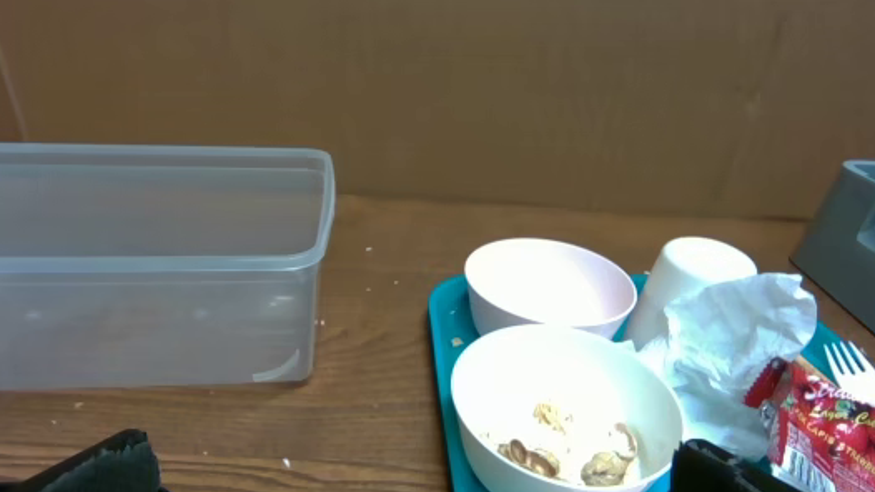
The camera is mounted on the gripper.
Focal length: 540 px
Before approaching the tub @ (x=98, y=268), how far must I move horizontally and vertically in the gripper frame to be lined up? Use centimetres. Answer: 16 centimetres to the left, 5 centimetres down
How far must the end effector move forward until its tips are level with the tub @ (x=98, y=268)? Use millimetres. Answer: approx. 178 millimetres
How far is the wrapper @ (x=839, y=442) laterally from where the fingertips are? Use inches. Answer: 8 inches to the right
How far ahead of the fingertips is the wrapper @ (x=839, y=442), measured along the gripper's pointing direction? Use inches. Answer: approx. 5 inches
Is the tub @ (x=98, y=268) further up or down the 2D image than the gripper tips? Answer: up
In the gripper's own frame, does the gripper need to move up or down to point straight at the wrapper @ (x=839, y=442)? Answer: down
